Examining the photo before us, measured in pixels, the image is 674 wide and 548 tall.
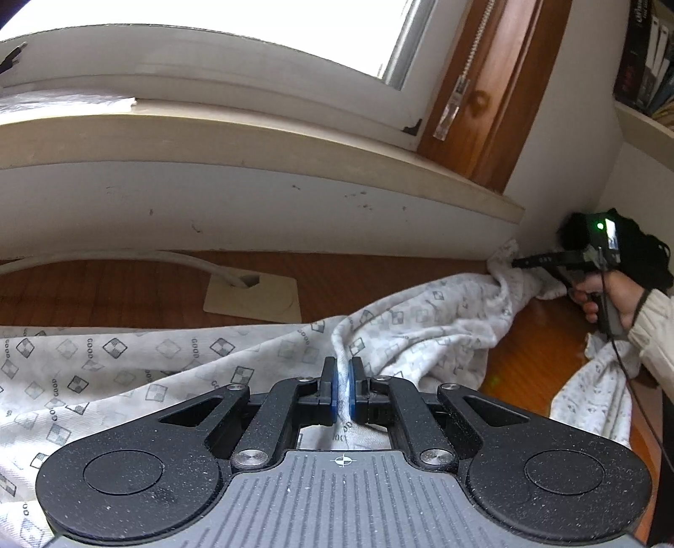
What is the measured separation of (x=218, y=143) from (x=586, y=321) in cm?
55.3

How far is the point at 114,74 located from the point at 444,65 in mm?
371

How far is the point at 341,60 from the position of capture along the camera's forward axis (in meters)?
0.292

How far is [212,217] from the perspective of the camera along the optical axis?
0.220 metres

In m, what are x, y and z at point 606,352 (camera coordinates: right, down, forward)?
(0.323, 0.080, 0.287)

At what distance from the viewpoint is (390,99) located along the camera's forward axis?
1.063 ft

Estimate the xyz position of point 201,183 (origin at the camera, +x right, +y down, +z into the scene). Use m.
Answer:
(-0.102, -0.074, 0.200)

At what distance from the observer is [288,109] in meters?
0.278

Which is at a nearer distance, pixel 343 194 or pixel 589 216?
pixel 343 194

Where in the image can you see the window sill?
(253, 147)

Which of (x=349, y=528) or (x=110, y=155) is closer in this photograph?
(x=349, y=528)

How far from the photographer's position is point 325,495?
0.049 meters

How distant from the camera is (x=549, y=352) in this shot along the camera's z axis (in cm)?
29.0

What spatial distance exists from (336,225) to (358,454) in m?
0.240

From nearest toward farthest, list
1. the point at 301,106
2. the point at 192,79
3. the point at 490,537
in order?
1. the point at 490,537
2. the point at 192,79
3. the point at 301,106

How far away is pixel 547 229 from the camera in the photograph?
1.718 ft

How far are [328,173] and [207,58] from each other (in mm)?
167

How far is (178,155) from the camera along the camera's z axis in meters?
0.145

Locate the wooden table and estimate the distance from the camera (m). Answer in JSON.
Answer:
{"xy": [127, 286], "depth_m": 0.171}
